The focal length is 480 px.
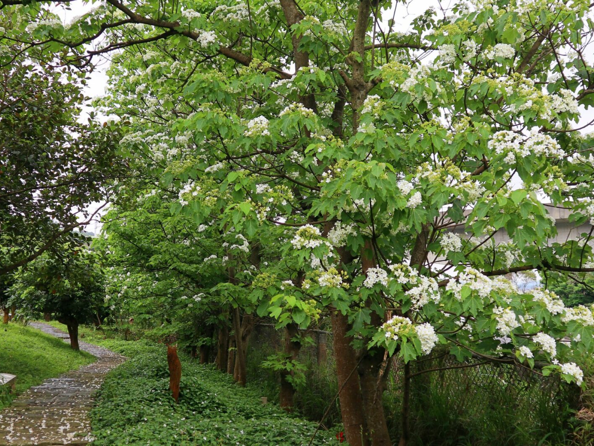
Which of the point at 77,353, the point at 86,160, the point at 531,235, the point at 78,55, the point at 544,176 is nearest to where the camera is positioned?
the point at 531,235

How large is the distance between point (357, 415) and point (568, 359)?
2362mm

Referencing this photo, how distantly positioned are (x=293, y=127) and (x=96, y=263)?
810 centimetres

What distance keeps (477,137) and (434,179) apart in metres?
0.49

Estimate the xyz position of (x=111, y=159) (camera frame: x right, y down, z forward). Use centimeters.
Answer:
(-340, -117, 871)

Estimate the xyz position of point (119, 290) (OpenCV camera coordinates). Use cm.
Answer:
(-488, 186, 1301)

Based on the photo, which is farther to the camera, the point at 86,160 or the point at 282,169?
the point at 86,160

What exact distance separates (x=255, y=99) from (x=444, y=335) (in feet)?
11.7

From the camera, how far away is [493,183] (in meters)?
3.82

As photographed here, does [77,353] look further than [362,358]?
Yes

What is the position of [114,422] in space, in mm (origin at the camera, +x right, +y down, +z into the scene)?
(-2873, 3140, 7466)

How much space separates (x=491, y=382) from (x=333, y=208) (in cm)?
361

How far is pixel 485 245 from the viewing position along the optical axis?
475cm

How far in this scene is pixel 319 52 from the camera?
554 centimetres

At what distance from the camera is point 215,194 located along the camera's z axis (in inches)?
182

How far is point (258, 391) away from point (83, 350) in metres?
13.6

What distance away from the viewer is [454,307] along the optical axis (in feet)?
11.5

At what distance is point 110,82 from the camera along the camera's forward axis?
14.0 m

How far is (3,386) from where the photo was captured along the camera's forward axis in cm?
900

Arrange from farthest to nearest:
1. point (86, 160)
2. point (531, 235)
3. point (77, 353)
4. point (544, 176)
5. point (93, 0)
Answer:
point (77, 353) > point (86, 160) > point (93, 0) > point (544, 176) > point (531, 235)

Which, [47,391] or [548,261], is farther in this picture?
[47,391]

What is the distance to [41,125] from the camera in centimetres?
774

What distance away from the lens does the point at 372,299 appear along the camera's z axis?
4260 millimetres
